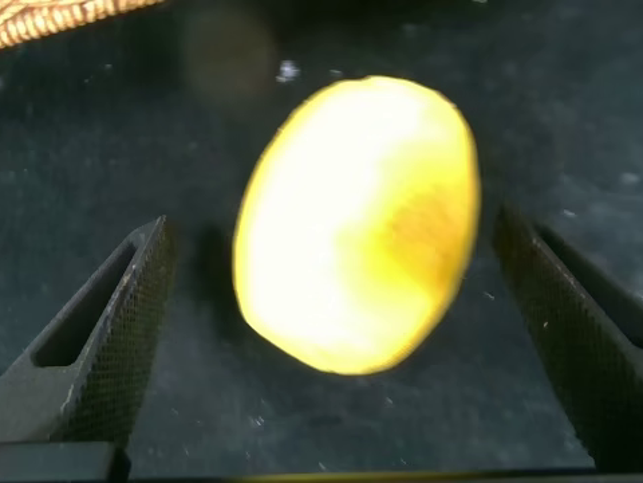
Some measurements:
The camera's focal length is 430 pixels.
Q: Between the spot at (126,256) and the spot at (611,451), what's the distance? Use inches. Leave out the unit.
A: 4.4
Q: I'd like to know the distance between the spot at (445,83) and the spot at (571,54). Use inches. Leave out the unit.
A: 1.7
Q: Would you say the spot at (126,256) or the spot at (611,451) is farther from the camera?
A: spot at (126,256)
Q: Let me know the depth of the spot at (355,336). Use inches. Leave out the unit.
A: 3.9
